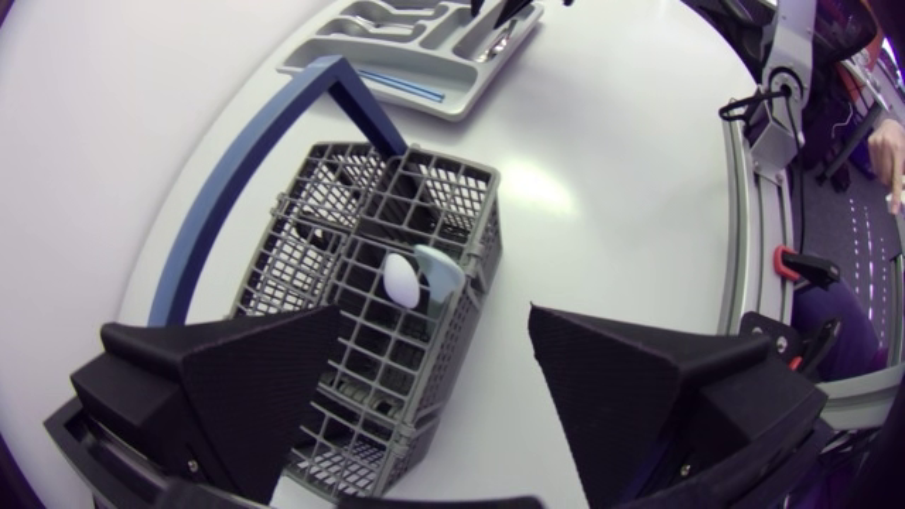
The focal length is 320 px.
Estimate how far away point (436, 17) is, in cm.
44.7
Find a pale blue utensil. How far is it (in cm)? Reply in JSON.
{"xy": [440, 269], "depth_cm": 13.6}
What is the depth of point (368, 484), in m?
0.131
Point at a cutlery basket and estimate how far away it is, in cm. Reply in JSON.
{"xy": [423, 160], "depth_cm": 20.5}
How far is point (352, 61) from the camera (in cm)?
46.0
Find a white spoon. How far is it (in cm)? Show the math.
Pixel: (400, 277)
Opposite edges: (386, 254), (413, 307)
Apparent span = sqrt((413 - 386)**2 + (307 - 254)**2) = 59 px
Actual span ~ 2.8 cm
Distance = focal length * actual span / apparent span = 320 * 2.8 / 59 = 15.2 cm
